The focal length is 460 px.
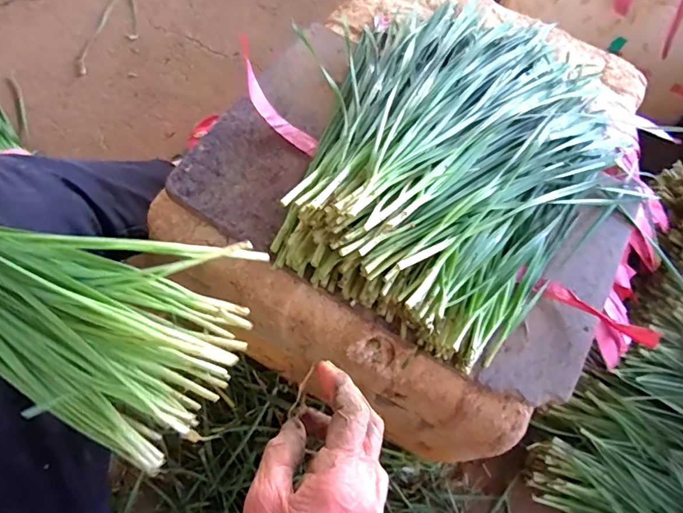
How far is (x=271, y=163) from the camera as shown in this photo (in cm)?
47.1

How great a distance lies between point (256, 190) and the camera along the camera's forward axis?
45.8cm

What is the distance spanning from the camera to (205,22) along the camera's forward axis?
1.050 m

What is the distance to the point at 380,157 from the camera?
1.202ft

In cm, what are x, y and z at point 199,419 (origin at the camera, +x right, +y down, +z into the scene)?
(-20.0, 22.9, 64.1)

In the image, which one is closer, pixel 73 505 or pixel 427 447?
pixel 73 505

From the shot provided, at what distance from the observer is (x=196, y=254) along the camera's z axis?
30.6 centimetres

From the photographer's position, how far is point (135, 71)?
935 millimetres

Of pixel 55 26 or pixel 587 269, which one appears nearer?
pixel 587 269

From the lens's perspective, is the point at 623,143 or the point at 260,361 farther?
the point at 260,361

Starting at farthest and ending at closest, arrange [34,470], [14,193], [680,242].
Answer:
[680,242]
[14,193]
[34,470]

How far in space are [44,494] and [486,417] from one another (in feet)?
1.171

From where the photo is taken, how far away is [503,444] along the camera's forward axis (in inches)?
16.60

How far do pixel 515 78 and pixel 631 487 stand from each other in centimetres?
54.0

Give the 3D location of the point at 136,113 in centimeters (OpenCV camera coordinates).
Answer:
(-40.4, -28.2, 89.6)

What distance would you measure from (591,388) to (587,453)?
0.084 m

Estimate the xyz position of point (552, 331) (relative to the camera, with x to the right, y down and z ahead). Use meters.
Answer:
(0.199, 0.071, 0.430)

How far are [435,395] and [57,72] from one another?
0.952 meters

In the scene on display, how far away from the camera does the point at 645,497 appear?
0.597m

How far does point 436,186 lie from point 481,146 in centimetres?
7.1

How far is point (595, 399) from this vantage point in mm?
607

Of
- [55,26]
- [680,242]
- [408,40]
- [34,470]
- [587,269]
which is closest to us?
[34,470]
